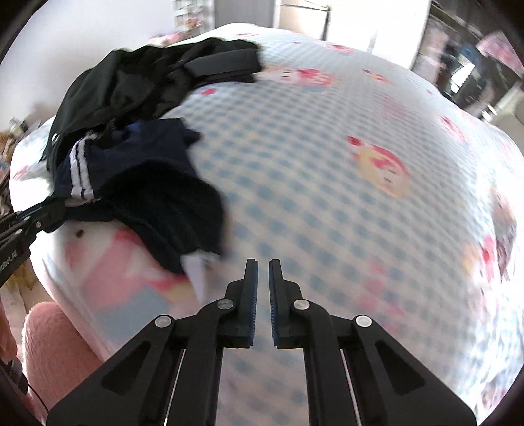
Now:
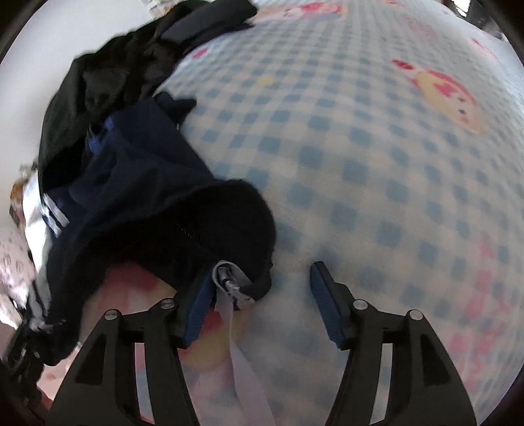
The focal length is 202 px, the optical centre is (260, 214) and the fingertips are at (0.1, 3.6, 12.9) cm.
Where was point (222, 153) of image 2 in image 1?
[211, 178]
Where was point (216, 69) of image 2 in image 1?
[219, 113]
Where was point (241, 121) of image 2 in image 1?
[227, 161]
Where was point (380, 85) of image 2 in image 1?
[327, 156]
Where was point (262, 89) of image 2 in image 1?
[248, 142]
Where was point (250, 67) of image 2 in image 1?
[244, 121]
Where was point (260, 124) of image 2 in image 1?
[239, 166]
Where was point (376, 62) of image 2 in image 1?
[332, 137]
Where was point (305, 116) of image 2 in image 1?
[268, 169]
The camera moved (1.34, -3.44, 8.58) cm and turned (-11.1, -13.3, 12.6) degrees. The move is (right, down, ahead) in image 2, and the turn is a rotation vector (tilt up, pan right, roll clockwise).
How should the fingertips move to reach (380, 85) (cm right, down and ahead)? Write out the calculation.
Match in image 1: (327, 156)
Lens distortion: too large to triangulate
Depth by eye ≈ 14.6 cm
Right of the camera ≈ 12.2 cm
Down from the camera ≈ -13.1 cm
Offset = (right, down, depth) - fingertips = (12.2, -13.1, 14.6) - (0.1, 3.6, 12.9) = (12.1, -16.7, 1.7) cm
Is that point where the fingertips would close? no
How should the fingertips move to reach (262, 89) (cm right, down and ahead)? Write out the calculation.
Match in image 1: (248, 142)
Lens distortion: too large to triangulate
Depth by eye ≈ 17.1 cm
Right of the camera ≈ 0.3 cm
Down from the camera ≈ -12.2 cm
Offset = (right, down, depth) - fingertips = (0.3, -12.2, 17.1) - (0.1, 3.6, 12.9) = (0.2, -15.8, 4.2) cm
Is that point where the fingertips would close? no
